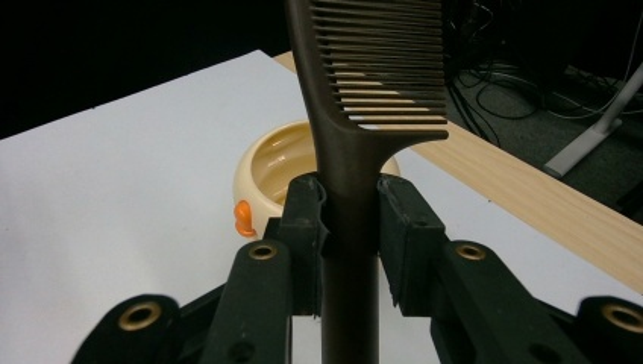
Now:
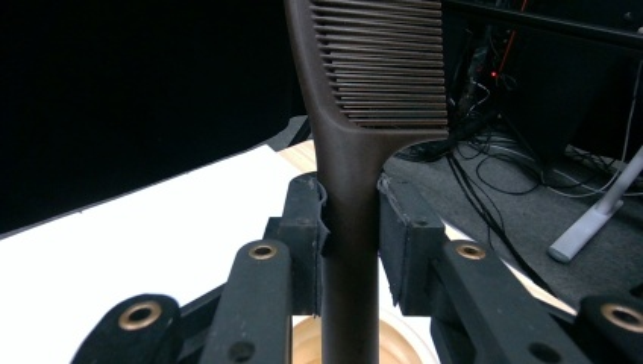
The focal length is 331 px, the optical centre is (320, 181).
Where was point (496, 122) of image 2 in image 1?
[500, 48]
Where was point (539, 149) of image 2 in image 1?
[540, 71]
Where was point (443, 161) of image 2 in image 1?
[443, 90]
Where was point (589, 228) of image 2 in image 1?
[584, 147]
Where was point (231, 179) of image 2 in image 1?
[228, 79]
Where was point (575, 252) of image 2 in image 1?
[568, 169]
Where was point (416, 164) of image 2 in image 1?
hidden
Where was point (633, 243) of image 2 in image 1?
[626, 159]
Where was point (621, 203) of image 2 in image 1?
[619, 122]
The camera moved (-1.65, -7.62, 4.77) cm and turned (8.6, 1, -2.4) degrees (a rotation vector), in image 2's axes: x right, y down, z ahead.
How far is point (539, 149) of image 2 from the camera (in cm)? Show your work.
In image 1: (540, 71)
Lens distortion: small
Without the rotation = (540, 71) rotated by (-8.6, -1, 2.4) degrees = (527, 133)
Disparity in y = 133 - 149 = -16 px
Pixels from centre = 133 - 181 = -48 px
Depth = (focal length * move down - pixels from centre * move ahead) / disparity = (331 * (-7.62) - (-48) * 4.77) / (-16) = (-2522.22 - (-228.96)) / (-16) = -2293.26 / (-16) = 143.3 cm
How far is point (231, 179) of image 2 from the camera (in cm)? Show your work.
In image 1: (228, 79)
Lens distortion: small
Without the rotation = (228, 79) rotated by (-8.6, -1, 2.4) degrees = (228, 127)
Disparity in y = 127 - 179 = -52 px
Pixels from centre = 127 - 181 = -54 px
Depth = (focal length * move down - pixels from centre * move ahead) / disparity = (331 * (-7.62) - (-54) * 4.77) / (-52) = (-2522.22 - (-257.58)) / (-52) = -2264.64 / (-52) = 43.6 cm
